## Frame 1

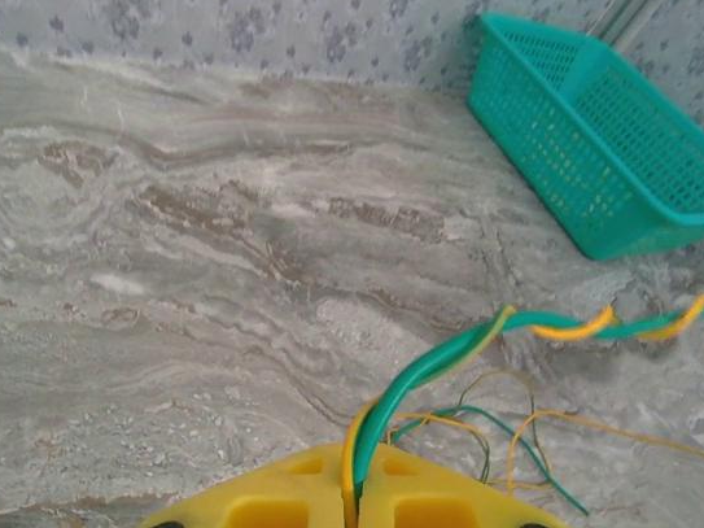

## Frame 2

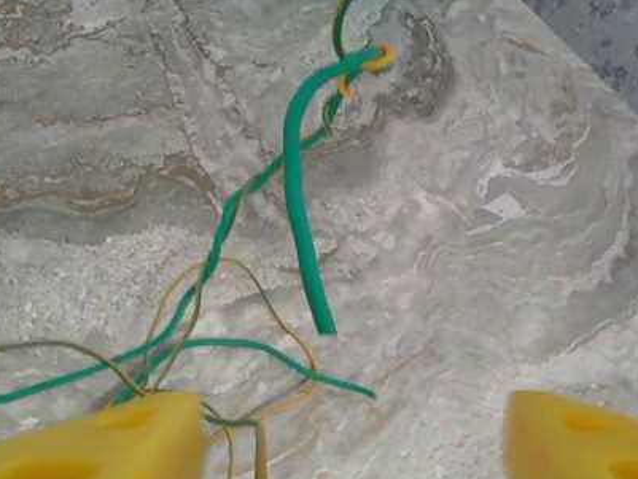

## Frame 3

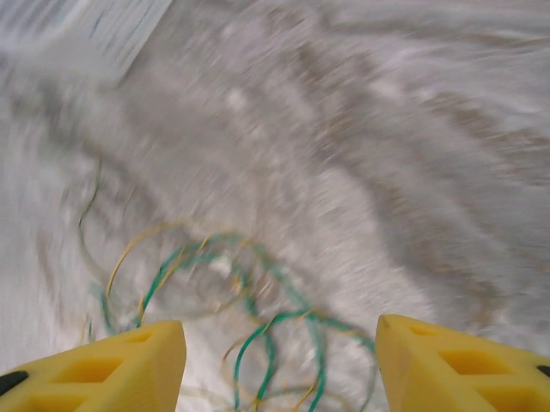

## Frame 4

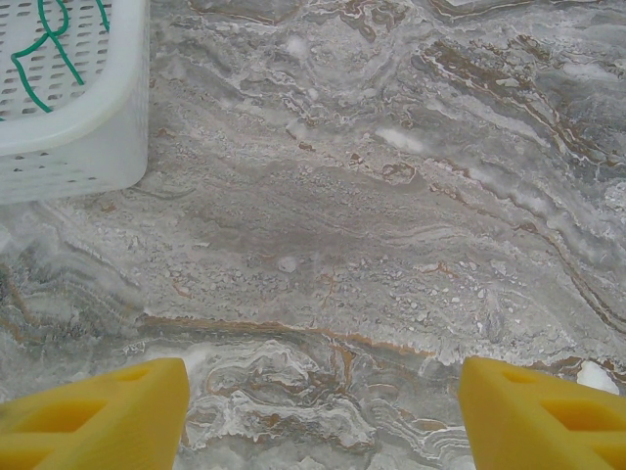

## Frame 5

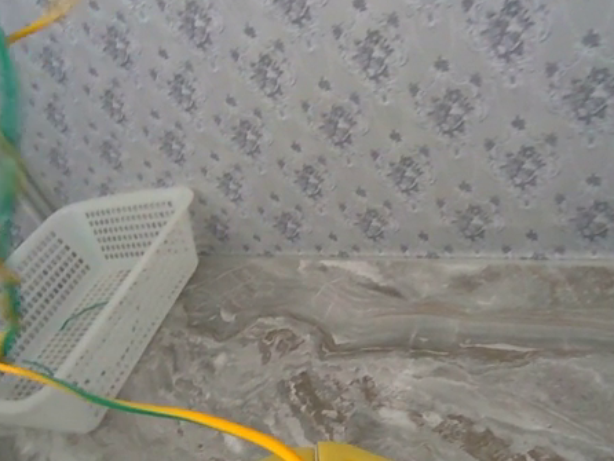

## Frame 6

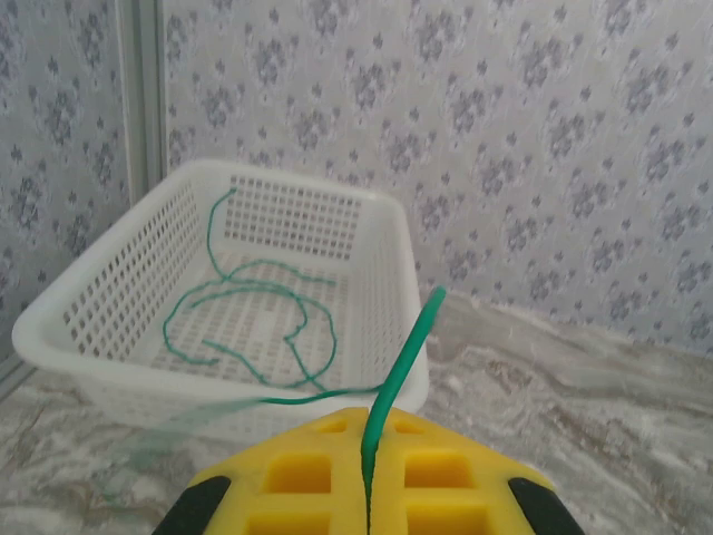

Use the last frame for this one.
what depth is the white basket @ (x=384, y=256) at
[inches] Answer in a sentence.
The depth is 18.8 in.
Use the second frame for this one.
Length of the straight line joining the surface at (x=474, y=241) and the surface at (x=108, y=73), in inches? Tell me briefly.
Best guess: 9.7 in.
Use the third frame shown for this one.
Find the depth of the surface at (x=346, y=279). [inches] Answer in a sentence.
It's 10.1 in away.
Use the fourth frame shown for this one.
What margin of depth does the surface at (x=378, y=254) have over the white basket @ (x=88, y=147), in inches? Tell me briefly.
Roughly 2.4 in farther from the camera.
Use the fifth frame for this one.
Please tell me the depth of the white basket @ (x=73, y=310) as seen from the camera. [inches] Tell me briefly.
30.0 in from the camera.
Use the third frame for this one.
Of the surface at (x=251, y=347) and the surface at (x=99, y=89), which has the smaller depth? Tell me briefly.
Looks like the surface at (x=251, y=347).
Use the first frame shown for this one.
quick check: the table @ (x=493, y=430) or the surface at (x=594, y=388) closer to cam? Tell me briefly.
the table @ (x=493, y=430)
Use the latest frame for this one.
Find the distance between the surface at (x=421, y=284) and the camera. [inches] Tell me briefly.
Somewhere near 23.8 in.
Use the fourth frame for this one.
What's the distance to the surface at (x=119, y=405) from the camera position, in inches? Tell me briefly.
2.7 in from the camera.
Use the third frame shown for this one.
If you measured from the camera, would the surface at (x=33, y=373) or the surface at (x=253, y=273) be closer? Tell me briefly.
Closer: the surface at (x=33, y=373)
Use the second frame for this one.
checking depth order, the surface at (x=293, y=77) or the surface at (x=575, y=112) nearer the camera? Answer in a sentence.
The closer one is the surface at (x=293, y=77).
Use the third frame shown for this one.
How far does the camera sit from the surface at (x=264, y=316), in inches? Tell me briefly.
About 10.4 in from the camera.
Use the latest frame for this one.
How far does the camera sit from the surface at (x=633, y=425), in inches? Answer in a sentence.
The surface at (x=633, y=425) sits about 17.8 in away.
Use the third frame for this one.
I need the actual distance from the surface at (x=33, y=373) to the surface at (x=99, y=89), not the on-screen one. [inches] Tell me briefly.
Best guess: 17.9 in.
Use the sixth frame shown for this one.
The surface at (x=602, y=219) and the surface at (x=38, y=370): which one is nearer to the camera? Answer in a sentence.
That would be the surface at (x=38, y=370).
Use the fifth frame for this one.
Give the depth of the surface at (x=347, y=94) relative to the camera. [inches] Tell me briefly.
20.9 in, roughly.
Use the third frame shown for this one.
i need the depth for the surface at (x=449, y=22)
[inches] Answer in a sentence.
It's roughly 12.7 in from the lens.
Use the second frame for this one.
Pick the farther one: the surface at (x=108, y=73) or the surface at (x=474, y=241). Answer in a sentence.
The farther one is the surface at (x=474, y=241).
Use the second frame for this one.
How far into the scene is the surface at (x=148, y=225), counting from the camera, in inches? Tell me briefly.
Somewhere near 12.5 in.
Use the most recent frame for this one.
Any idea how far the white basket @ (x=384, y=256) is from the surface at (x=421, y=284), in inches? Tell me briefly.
approx 5.7 in
